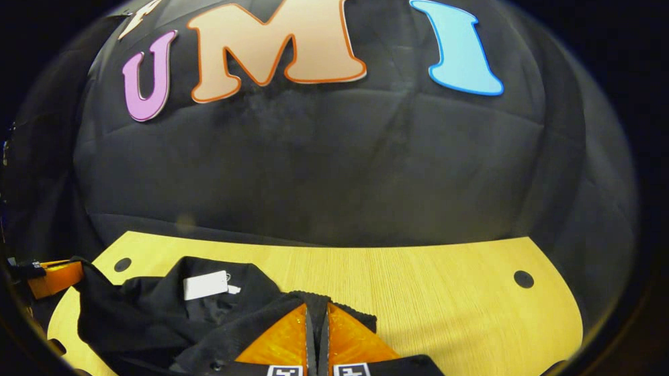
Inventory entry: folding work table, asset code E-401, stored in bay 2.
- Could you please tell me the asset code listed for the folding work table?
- E-401
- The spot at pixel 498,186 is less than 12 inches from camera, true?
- nope
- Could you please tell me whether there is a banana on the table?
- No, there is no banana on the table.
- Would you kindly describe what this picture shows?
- A wide-angle view shows a gripper with orange fingers over a dark garment on a light wooden table, with large colourful letters on a black cloth backdrop behind it.
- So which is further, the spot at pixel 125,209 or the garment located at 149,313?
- I'd go with the spot at pixel 125,209.
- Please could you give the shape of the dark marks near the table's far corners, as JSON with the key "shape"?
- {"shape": "round"}
